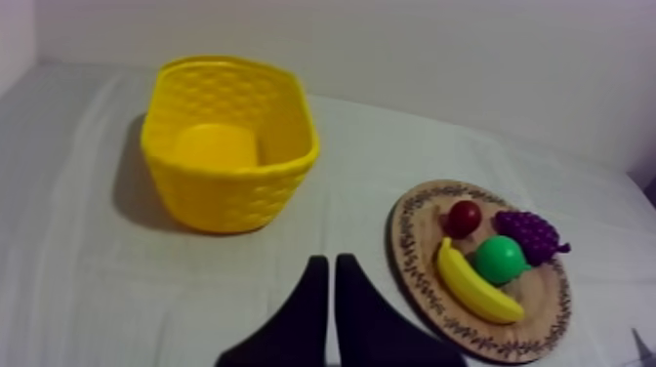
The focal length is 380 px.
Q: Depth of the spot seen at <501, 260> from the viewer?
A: Roughly 46.2 centimeters.
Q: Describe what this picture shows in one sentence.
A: A dark two-fingered gripper points over a pale cloth-covered surface that holds an empty yellow basket and a round wooden board with colourful toy fruit on it.
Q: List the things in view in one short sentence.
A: In view are a yellow basket, a round wooden board, a banana, purple grapes, a round red item, a round green item and the dark gripper fingers.
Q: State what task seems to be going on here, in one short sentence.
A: The gripper seems to be getting ready to move toy fruit between the round board and the yellow basket.
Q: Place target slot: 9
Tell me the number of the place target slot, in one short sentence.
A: The place target slot is number 9.
